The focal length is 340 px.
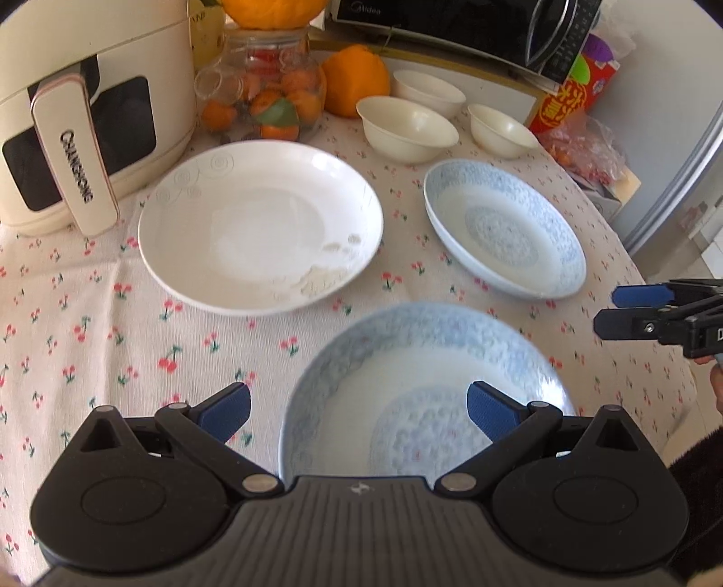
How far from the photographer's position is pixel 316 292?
0.204m

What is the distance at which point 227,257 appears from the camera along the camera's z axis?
21.8 cm

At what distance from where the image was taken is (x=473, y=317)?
199mm

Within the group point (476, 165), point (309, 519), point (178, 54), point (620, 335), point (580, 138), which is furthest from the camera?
point (580, 138)

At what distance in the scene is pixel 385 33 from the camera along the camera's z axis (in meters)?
0.368

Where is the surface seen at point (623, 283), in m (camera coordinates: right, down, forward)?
(0.330, -0.028, 0.321)

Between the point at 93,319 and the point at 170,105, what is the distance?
0.587 feet

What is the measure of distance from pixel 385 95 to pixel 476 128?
13.2 centimetres

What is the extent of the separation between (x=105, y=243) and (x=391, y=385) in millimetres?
237

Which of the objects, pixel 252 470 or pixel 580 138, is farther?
pixel 580 138

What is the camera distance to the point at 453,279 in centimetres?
25.5

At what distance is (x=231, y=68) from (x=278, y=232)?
0.164 meters

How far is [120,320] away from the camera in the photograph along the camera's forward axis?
0.584 ft

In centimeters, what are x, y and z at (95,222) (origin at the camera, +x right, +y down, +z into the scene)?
(-17.8, -5.7, 17.0)

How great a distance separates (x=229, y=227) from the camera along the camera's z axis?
0.233 metres

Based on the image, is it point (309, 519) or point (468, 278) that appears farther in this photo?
point (468, 278)

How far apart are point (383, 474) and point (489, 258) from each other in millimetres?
196

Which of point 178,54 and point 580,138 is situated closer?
point 178,54

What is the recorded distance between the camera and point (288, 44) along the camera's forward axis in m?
0.227

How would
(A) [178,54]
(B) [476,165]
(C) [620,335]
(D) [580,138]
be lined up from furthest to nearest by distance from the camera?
(D) [580,138] > (B) [476,165] > (A) [178,54] > (C) [620,335]

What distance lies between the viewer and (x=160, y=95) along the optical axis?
19.2cm

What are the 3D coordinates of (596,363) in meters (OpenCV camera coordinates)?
(0.211, 0.051, 0.240)

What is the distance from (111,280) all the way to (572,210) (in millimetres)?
522
